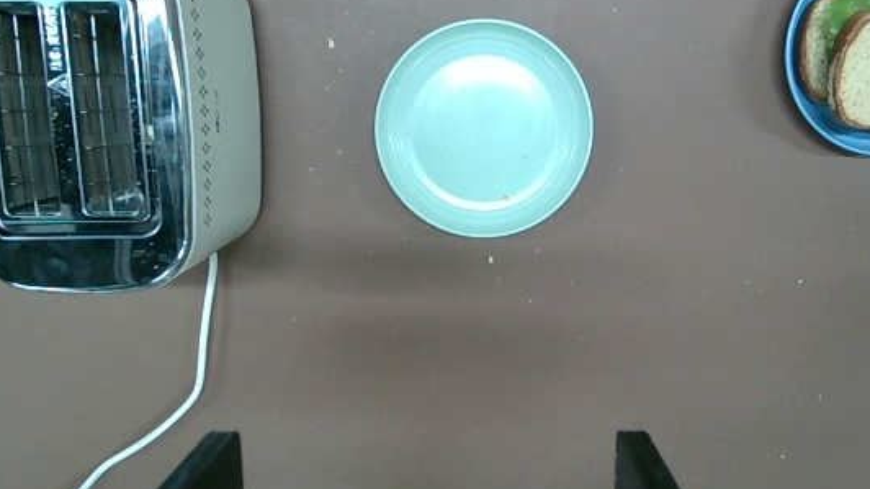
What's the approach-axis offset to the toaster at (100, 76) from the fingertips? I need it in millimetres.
275 millimetres
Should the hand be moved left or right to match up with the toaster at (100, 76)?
left
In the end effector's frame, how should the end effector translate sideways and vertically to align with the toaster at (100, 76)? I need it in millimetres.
left: 242 millimetres / up: 126 millimetres
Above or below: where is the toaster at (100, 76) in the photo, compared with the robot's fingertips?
above
